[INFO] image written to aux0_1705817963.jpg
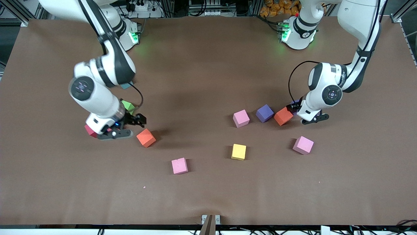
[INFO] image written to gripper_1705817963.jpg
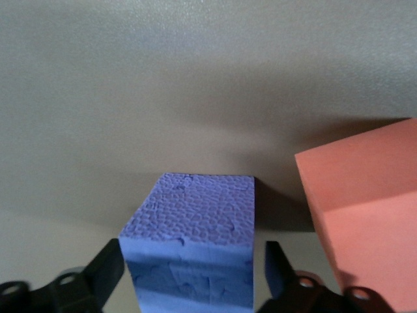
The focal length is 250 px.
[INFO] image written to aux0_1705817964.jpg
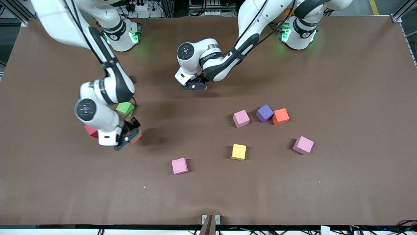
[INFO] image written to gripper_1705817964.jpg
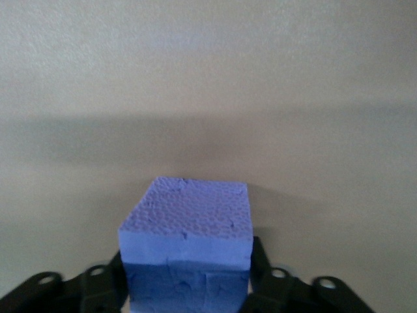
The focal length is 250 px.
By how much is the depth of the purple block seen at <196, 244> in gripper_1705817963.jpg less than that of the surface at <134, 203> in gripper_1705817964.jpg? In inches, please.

2.4

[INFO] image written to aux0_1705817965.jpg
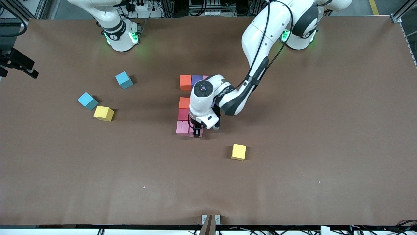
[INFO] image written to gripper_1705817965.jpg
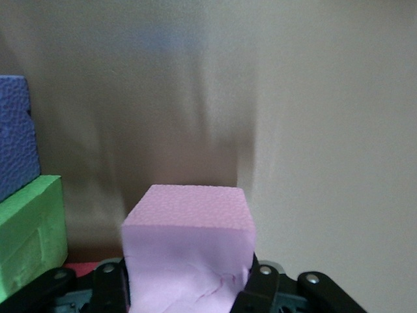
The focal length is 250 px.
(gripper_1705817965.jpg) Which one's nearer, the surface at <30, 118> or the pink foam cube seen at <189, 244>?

pink foam cube seen at <189, 244>

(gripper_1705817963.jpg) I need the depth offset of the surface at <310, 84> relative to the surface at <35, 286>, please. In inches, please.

-3.8

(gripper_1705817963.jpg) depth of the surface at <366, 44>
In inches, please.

4.7

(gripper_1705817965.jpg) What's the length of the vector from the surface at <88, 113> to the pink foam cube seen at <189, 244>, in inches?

3.8

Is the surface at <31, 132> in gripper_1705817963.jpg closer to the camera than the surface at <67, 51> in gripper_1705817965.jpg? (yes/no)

no

